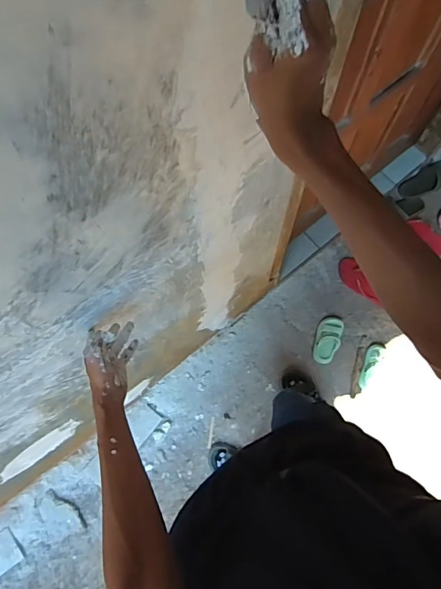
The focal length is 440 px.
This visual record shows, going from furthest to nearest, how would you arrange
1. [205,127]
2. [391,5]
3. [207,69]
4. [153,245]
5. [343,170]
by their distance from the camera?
[391,5], [153,245], [205,127], [207,69], [343,170]

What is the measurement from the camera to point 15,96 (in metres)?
0.317

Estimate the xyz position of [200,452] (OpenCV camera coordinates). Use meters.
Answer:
(-0.068, 0.549, 1.519)

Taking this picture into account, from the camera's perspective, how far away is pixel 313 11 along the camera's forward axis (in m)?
0.301

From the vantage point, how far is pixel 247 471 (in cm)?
54.2

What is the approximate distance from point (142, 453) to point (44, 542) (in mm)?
415

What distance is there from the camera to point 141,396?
1.517m

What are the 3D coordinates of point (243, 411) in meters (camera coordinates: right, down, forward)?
(0.080, 0.409, 1.525)

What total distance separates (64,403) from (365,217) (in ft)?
2.673

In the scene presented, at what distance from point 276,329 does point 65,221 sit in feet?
3.930

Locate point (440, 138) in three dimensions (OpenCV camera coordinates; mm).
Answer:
(813, -575, 1619)

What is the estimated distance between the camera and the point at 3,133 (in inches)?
13.16

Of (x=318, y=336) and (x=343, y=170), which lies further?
(x=318, y=336)

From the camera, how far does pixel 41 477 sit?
1.460 m

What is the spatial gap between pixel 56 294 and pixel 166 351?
26.65 inches

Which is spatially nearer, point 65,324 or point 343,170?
point 343,170

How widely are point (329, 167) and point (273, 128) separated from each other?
0.201 feet

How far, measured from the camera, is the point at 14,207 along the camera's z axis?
1.315 feet

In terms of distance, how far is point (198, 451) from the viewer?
1.520 m

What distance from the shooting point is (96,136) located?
1.319 ft

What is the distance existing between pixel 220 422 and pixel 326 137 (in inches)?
51.25

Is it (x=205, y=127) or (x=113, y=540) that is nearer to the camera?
(x=113, y=540)

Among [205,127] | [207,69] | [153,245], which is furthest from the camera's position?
[153,245]
